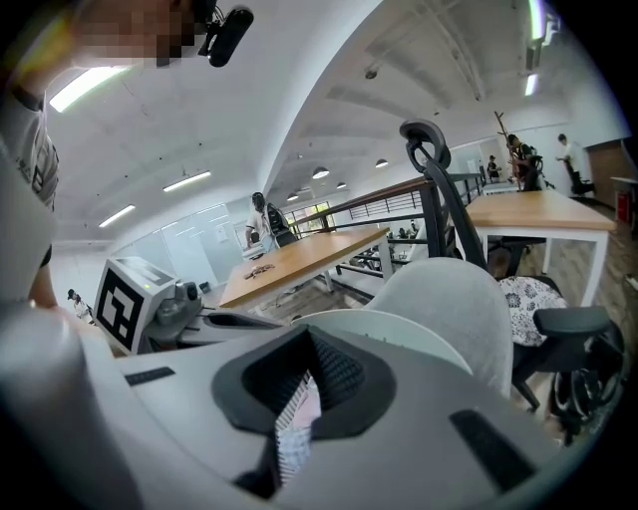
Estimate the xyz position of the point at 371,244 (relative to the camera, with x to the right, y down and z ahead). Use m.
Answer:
(0.328, -0.053, 0.811)

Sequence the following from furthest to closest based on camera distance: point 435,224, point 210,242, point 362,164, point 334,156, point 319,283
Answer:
1. point 362,164
2. point 334,156
3. point 210,242
4. point 319,283
5. point 435,224

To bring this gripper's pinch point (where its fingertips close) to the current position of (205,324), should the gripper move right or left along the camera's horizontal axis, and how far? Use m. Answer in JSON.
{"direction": "left", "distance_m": 0.118}

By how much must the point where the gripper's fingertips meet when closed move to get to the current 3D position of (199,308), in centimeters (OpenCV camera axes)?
(-15.4, 2.4, 7.2)

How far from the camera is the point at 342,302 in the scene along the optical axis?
159.9cm

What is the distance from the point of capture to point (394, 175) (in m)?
5.134

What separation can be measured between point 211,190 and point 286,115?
132.70 inches

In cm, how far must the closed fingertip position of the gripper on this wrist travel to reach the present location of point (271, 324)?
5.6

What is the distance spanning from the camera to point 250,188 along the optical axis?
4.097 meters

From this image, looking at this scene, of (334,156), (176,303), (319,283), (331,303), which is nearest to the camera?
(176,303)

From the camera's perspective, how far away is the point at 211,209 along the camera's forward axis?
12.232 feet

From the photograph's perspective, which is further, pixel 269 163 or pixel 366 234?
pixel 269 163

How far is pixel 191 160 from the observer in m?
2.837

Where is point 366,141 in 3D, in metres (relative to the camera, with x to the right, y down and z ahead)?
(1.897, -3.987, 4.453)

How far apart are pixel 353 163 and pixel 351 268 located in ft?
18.986

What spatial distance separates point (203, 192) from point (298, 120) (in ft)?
11.974

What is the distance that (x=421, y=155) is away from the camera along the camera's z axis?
4.055 meters

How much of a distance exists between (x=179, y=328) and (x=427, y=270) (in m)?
0.414

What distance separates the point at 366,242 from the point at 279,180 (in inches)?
206.11

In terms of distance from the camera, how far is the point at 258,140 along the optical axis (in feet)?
8.604

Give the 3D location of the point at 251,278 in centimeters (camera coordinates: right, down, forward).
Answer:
(-30.9, 12.3, 72.5)

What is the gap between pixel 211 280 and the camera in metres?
3.839

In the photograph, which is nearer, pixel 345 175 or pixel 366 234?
pixel 366 234

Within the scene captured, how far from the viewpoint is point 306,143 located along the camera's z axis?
12.120ft

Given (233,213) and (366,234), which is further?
(233,213)

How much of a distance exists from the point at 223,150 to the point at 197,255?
114.70 inches

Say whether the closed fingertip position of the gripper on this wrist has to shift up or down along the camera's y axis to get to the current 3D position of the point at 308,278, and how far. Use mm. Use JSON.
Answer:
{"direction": "down", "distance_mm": 56}
